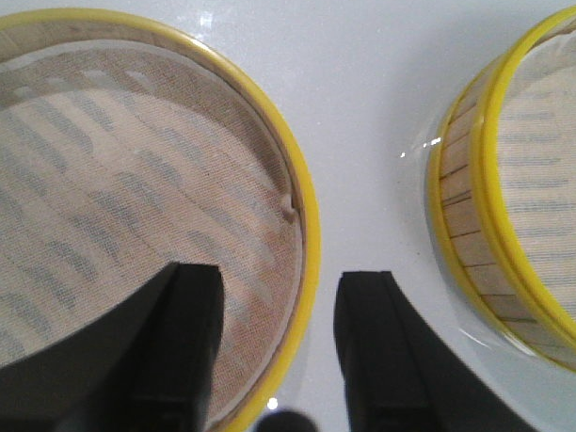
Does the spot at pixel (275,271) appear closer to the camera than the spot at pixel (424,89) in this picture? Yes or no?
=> Yes.
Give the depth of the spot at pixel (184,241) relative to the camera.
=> 239 mm.
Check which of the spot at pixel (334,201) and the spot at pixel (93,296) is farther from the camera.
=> The spot at pixel (334,201).
